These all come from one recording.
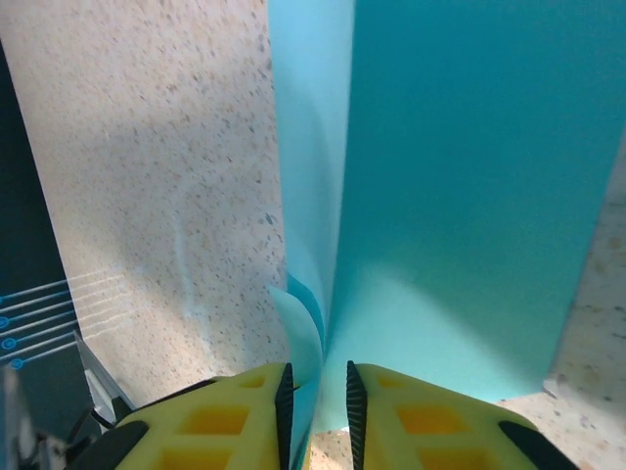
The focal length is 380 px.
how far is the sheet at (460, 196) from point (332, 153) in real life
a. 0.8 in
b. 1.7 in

b

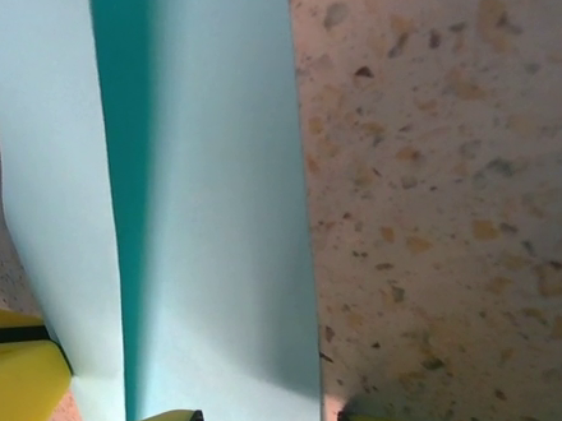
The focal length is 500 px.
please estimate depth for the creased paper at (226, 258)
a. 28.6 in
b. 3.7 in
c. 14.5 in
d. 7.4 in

b

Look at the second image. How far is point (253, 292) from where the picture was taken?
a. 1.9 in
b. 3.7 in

b

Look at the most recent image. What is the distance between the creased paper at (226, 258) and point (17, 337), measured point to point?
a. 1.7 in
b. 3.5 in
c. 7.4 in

b

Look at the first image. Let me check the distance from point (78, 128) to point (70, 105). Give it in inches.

0.9 in

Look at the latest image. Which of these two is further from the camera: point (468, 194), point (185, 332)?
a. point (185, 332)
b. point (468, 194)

a

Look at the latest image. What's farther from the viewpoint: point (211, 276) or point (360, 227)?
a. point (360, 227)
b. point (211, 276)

b

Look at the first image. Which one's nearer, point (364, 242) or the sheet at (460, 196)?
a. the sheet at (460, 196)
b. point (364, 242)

a

